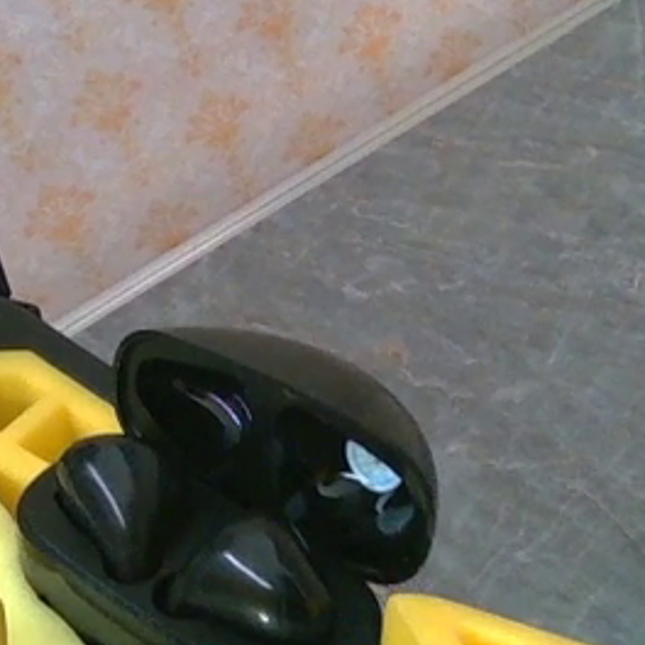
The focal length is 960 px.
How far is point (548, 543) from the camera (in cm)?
43.8
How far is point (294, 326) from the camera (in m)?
0.60
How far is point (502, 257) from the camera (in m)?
0.58
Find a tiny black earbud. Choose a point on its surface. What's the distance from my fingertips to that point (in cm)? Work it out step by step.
Where the fingertips would meet: pixel (196, 642), depth ≈ 9.3 cm
Tiny black earbud: pixel (250, 577), depth ≈ 10.3 cm
Ahead = object depth − fingertip depth = 10.3 − 9.3 = 1.0 cm
Right of the fingertips ≈ 0.6 cm
Down from the fingertips ≈ -0.3 cm
Total distance = √(ahead² + right² + down²) = √(1.0² + 0.6² + (-0.3)²) = 1.2 cm
